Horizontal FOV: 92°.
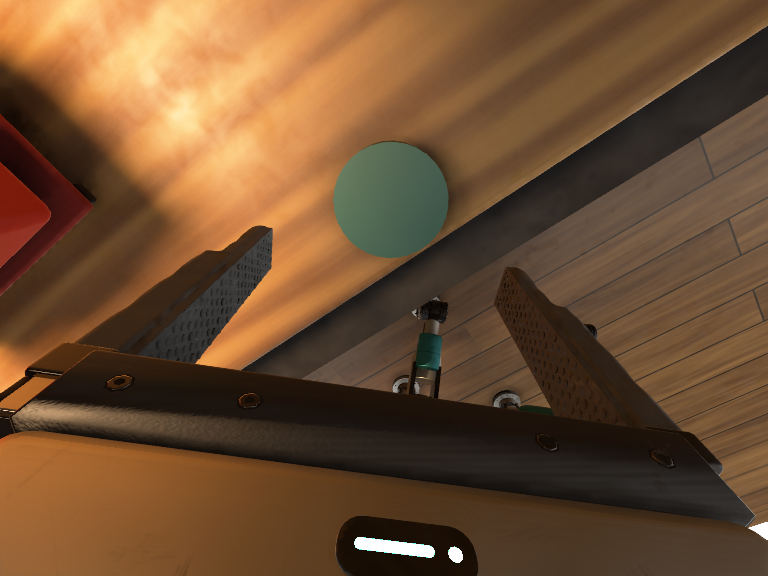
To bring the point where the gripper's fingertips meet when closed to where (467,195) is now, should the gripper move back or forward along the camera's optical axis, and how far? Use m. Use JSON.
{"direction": "forward", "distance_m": 0.136}

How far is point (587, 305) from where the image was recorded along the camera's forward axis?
121.6 cm

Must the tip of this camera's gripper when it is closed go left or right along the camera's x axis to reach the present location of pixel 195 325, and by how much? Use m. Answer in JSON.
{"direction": "left", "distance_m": 0.065}

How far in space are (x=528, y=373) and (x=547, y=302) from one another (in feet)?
4.212

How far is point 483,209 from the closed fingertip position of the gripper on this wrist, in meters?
0.183

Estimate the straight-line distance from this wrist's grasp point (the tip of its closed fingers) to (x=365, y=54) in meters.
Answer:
0.201

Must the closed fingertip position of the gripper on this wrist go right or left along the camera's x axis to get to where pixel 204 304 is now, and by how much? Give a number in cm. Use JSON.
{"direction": "left", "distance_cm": 6.3}

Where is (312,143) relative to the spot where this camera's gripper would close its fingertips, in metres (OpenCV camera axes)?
(-0.066, -0.117, 0.121)

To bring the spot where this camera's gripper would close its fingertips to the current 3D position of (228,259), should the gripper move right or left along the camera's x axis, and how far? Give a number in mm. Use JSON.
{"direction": "left", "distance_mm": 66}

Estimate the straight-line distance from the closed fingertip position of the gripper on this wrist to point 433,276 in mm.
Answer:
231

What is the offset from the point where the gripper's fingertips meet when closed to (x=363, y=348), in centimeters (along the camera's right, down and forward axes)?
(-7.4, 22.5, 109.6)

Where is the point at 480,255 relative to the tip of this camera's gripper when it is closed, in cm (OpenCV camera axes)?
(10.8, -2.5, 21.2)

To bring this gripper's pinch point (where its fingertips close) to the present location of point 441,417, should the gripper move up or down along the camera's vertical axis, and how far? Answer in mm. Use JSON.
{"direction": "down", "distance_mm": 38}

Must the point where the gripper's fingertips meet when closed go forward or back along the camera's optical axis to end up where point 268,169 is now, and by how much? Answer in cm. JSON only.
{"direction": "forward", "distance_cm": 13.1}

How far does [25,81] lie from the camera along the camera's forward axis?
31.4cm

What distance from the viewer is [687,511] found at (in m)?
0.065

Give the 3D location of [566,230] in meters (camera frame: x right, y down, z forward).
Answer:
(0.551, -0.173, 1.115)

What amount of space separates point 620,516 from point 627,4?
14.53 inches

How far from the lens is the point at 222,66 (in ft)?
1.004

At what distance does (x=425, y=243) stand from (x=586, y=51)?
19.8cm
